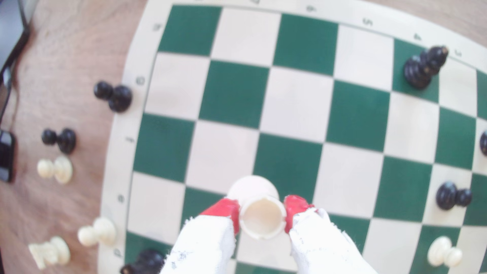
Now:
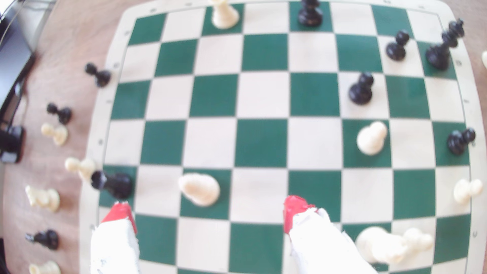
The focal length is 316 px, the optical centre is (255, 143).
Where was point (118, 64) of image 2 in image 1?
[143, 80]
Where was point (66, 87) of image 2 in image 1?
[66, 94]
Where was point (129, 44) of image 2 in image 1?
[161, 48]
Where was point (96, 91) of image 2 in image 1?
[111, 116]
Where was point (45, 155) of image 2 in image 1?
[44, 187]
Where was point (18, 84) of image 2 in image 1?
[7, 70]
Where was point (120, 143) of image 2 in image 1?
[150, 207]
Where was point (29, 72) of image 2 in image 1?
[20, 54]
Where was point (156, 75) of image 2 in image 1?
[205, 116]
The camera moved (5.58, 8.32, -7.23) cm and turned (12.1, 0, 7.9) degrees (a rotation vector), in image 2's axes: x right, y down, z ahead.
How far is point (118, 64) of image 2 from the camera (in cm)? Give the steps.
In image 1: (143, 80)
Lens distortion: too large to triangulate
Estimated depth ~ 25.9 cm
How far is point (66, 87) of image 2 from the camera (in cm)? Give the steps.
In image 1: (66, 94)
Lens distortion: too large to triangulate
Estimated depth ~ 26.5 cm
